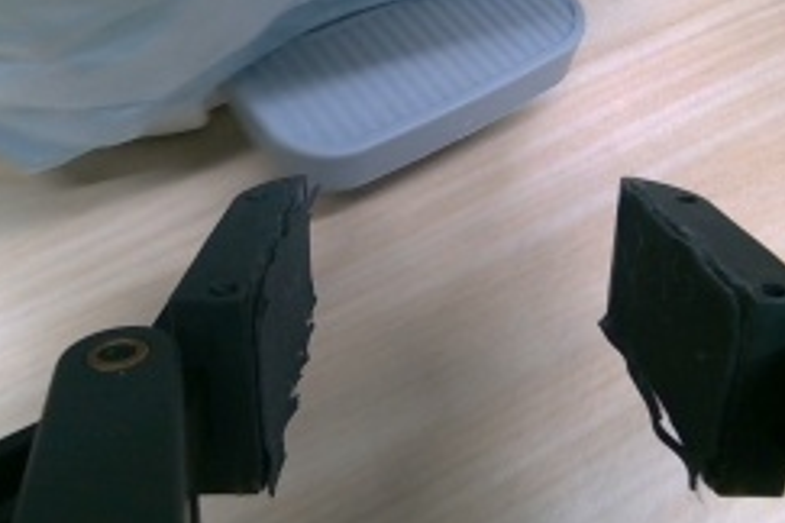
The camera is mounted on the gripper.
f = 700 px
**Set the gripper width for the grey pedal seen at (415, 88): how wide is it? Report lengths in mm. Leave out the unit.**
28

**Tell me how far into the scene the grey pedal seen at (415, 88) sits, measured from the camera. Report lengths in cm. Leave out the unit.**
12

